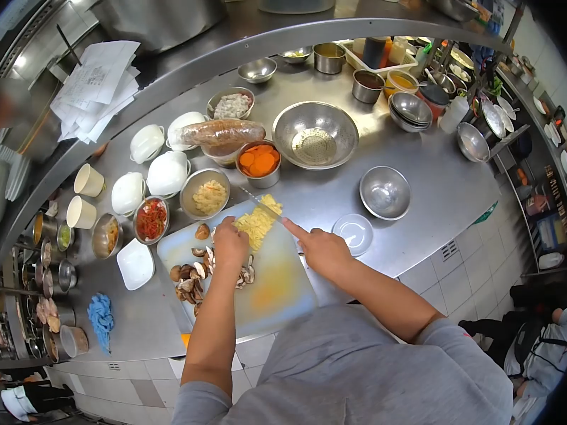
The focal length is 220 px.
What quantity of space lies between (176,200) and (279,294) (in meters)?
0.45

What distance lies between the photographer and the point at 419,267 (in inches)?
52.64

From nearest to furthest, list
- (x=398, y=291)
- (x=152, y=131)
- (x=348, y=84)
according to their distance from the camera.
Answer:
(x=398, y=291) → (x=152, y=131) → (x=348, y=84)

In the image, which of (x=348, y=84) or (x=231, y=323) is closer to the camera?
(x=231, y=323)

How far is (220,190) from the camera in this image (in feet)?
2.06

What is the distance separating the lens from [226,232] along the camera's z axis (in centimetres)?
46.5

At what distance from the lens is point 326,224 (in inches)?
23.06

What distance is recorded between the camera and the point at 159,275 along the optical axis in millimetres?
566

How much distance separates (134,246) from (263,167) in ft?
1.57

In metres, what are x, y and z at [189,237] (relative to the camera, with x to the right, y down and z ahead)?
(-0.264, 0.069, 0.573)

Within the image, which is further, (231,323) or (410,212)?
(410,212)

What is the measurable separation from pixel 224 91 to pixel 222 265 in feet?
2.05

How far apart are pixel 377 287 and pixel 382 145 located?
518 millimetres

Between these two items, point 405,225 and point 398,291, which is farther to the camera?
point 405,225

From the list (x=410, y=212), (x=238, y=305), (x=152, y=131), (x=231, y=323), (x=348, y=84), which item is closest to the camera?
(x=231, y=323)

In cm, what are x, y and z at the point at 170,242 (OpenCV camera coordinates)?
(-33.1, 8.7, 57.6)

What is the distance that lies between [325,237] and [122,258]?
2.095ft

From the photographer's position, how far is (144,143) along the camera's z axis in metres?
0.66

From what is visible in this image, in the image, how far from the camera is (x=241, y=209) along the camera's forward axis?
603 mm

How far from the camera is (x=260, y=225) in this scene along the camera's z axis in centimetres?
56.3

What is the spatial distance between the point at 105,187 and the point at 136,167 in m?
0.18

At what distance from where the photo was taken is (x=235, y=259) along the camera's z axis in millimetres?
435

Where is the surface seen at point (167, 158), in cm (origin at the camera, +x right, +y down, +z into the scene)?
(-37.5, -18.0, 62.6)
